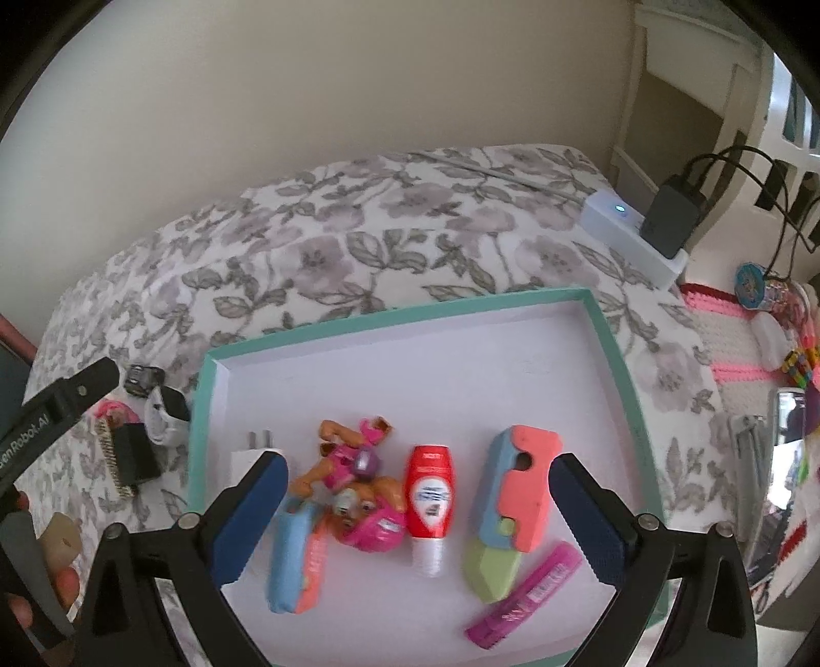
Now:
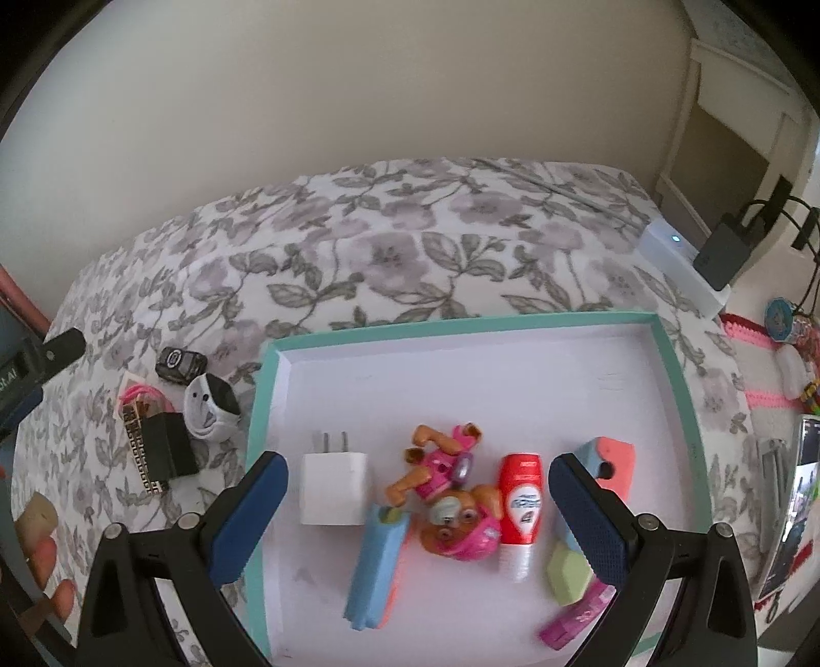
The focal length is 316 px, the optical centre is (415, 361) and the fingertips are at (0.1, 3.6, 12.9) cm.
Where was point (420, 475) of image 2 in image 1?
[324, 468]
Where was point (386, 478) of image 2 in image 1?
[298, 471]
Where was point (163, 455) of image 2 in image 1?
[131, 462]
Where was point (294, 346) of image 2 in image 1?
[227, 354]
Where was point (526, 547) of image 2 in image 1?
[435, 540]
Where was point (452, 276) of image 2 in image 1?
[374, 272]
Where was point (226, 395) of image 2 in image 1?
[181, 404]
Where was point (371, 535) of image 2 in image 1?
[280, 524]
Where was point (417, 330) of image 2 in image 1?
[335, 328]
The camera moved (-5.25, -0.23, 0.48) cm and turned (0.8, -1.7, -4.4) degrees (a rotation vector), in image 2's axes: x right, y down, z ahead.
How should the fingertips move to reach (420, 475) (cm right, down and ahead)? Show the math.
Same point in image 1: (324, 468)
Lens distortion: too large to triangulate
Depth by eye ≈ 15.7 cm
Right of the camera ≈ 0.3 cm
Down from the camera ≈ 5.9 cm
From the fingertips = (right, down, depth) − fingertips = (0.3, 5.9, 15.7) − (0.1, 3.6, 12.9) = (0.2, 2.3, 2.8) cm
Is that point where the fingertips would close? no
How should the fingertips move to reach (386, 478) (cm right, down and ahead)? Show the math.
Same point in image 1: (298, 471)
Lens distortion: too large to triangulate
Depth by eye ≈ 18.5 cm
Right of the camera ≈ -1.8 cm
Down from the camera ≈ 7.2 cm
From the fingertips = (right, down, depth) − fingertips = (-1.8, 7.2, 18.5) − (0.1, 3.6, 12.9) = (-1.9, 3.6, 5.6) cm
Is that point where the fingertips would close? no
